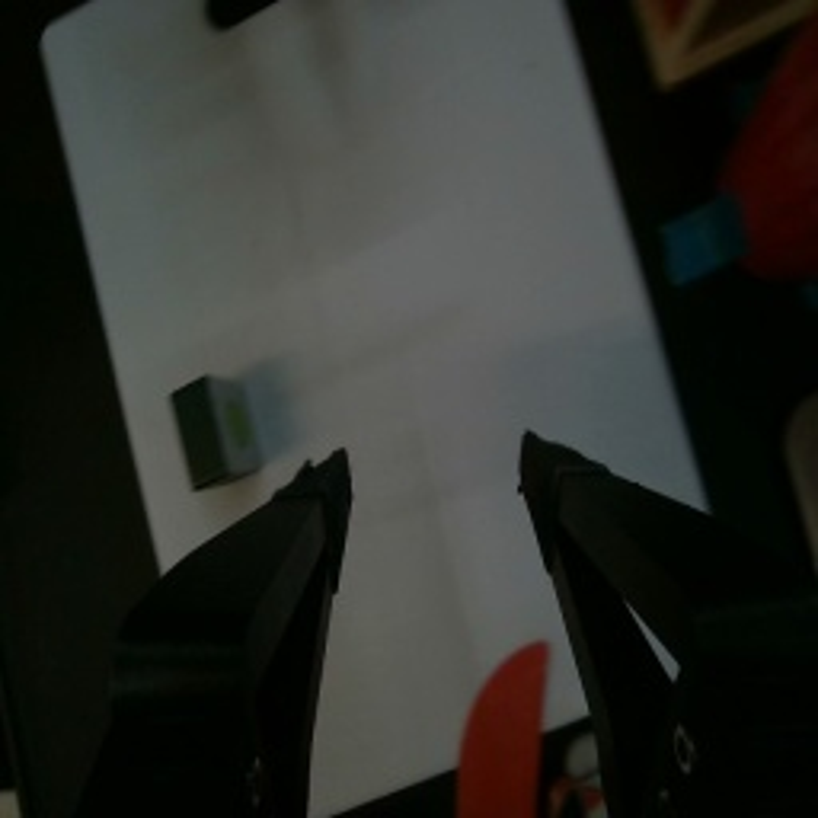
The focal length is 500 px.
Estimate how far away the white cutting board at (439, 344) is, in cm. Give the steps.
Physical span ~ 27.1 cm
Edge pixels: (130, 431), (641, 288)
Apparent span = sqrt((641 - 130)**2 + (431 - 288)**2) = 531 px
Distance from the camera = focal length * physical span / apparent span = 500 * 27.1 / 531 = 25.5 cm
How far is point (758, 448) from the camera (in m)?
0.235
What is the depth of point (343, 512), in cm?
13.8
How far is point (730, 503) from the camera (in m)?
0.236
